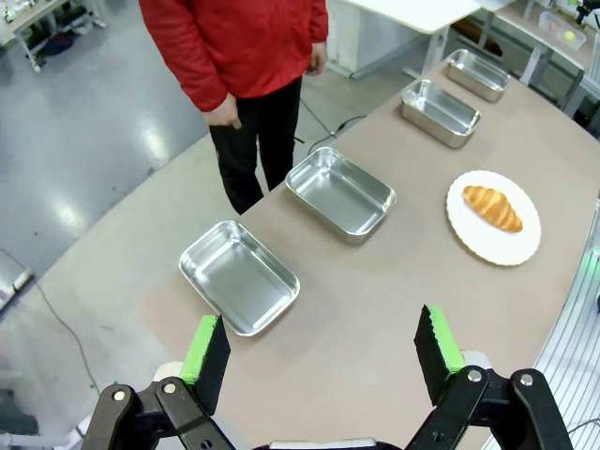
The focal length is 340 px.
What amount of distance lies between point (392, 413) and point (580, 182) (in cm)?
74.8

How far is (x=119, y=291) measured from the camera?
4.842 ft

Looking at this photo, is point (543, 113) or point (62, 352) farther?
point (62, 352)

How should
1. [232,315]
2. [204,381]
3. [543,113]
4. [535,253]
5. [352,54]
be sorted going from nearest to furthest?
[204,381], [232,315], [535,253], [543,113], [352,54]

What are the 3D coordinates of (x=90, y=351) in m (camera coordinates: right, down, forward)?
(-0.988, 0.571, 1.324)

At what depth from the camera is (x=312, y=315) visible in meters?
0.54

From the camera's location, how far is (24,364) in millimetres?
1249

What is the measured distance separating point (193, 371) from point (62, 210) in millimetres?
2141

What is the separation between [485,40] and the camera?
2.28m

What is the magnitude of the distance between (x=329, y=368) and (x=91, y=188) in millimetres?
1888

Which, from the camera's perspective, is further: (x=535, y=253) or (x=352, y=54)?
(x=352, y=54)

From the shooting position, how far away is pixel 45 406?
1.16m

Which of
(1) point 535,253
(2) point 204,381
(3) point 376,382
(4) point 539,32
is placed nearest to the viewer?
(2) point 204,381

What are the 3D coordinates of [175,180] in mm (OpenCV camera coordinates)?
(-687, -274, 1788)

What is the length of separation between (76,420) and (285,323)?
139.2 centimetres

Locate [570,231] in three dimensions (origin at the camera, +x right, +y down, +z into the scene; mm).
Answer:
(615, 2, 601)

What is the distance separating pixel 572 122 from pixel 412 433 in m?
1.00

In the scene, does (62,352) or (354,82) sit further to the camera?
(354,82)

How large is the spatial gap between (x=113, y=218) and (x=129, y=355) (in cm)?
75.9

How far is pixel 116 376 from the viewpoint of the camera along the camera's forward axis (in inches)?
50.30

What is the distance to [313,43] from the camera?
891 millimetres

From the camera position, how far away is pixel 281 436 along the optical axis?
17.38 inches

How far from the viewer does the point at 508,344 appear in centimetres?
49.5
